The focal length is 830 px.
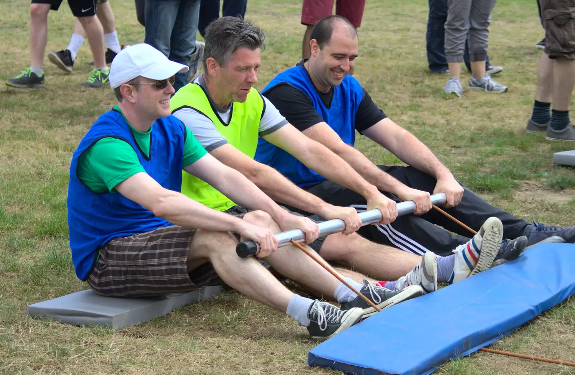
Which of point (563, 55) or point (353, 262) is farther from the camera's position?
point (563, 55)

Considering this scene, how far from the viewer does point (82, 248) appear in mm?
3463

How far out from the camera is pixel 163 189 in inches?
127

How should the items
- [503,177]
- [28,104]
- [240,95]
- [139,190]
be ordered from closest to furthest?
[139,190]
[240,95]
[503,177]
[28,104]

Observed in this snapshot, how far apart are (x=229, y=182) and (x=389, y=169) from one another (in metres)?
1.18

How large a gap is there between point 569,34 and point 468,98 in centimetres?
175

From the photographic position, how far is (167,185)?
3.58 m

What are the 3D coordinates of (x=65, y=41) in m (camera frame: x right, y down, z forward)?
(-2.68, -1.77, 10.06)

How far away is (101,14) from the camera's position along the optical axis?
8463 mm

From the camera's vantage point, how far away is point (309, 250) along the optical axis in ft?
11.5

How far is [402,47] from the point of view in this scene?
34.5ft

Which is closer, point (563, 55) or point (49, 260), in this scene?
point (49, 260)

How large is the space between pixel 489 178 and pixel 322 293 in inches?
92.3

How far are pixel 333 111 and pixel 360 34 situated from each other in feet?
23.3

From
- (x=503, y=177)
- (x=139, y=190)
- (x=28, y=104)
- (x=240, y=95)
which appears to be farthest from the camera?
(x=28, y=104)

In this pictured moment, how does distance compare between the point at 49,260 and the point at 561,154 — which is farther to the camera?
the point at 561,154

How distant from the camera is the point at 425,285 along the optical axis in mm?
3446

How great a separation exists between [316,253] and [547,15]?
3755 millimetres

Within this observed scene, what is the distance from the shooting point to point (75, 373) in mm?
2890

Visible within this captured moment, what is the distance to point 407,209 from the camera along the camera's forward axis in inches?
156

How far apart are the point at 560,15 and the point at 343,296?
3.85 metres

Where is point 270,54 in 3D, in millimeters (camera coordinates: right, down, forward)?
(-197, -1538, 9564)

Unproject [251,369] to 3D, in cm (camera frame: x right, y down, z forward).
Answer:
(-13, 64, 292)
